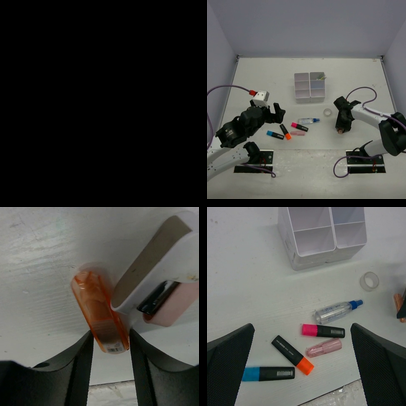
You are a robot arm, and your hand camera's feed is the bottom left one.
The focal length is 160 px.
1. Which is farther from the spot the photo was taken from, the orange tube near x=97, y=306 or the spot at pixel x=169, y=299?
The orange tube near x=97, y=306.
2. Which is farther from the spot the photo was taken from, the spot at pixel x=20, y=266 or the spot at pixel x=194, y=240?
The spot at pixel x=20, y=266.
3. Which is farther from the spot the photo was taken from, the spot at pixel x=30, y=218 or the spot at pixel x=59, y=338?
The spot at pixel x=59, y=338.
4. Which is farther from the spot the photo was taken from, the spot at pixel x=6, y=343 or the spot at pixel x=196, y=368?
The spot at pixel x=6, y=343.
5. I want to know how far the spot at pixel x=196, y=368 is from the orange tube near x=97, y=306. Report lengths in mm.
~81 millimetres.
